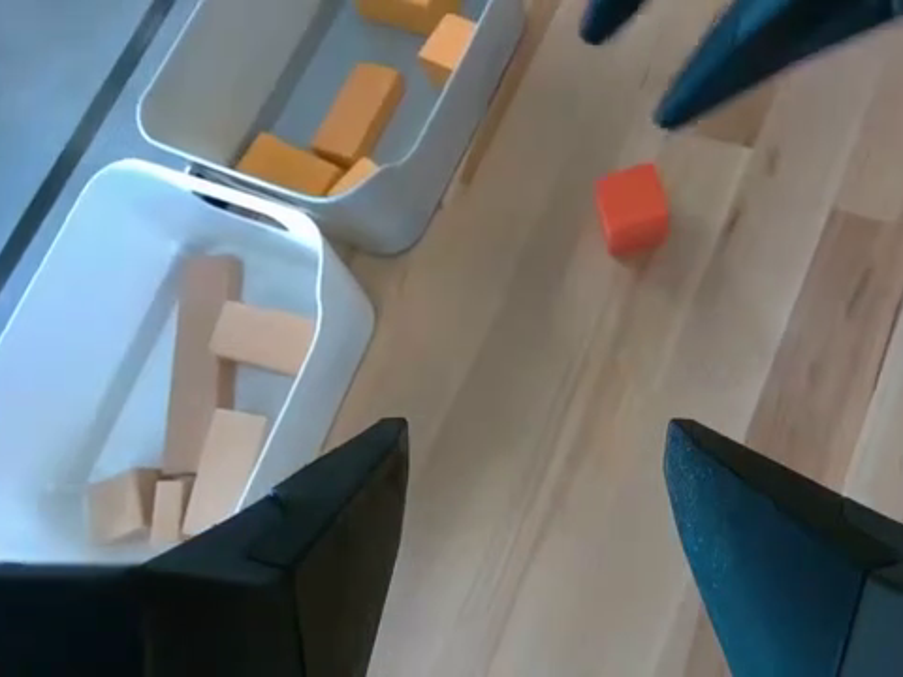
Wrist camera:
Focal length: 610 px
1. how far from the red block are the gripper tips right now
Roughly is fine.
roughly 8 inches
2. In the gripper's own frame, where vertically is the white bin near column 264, row 57 compared with the gripper's line of pointing? Roughly is fine.
Should be 4 inches up.
3. Say whether the white bin near column 264, row 57 is left of the gripper.
yep
4. How much does the wrist need to advance for the fingertips to be even with the white bin near column 264, row 57? Roughly is fine.
About 12 inches, forward only.
